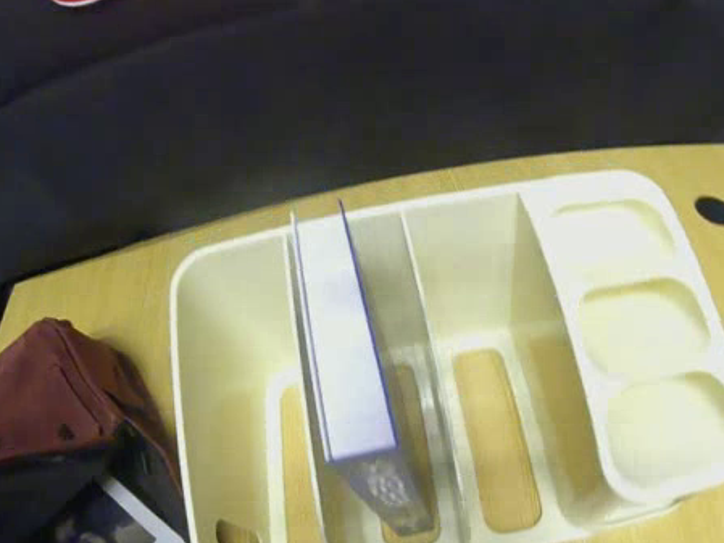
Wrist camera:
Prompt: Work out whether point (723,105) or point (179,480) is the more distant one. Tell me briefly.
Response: I think point (723,105).

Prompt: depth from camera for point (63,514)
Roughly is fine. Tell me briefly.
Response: The camera is 361 mm from point (63,514).

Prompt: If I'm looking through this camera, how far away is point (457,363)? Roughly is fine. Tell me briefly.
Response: About 440 mm from the camera.

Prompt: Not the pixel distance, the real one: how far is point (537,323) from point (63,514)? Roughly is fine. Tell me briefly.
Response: They're about 451 mm apart.

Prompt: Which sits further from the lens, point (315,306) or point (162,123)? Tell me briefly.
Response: Point (162,123) lies farther out.

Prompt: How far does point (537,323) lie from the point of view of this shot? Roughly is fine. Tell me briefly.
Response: About 374 mm from the camera.

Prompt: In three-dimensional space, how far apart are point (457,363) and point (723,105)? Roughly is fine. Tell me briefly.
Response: It's about 477 mm.

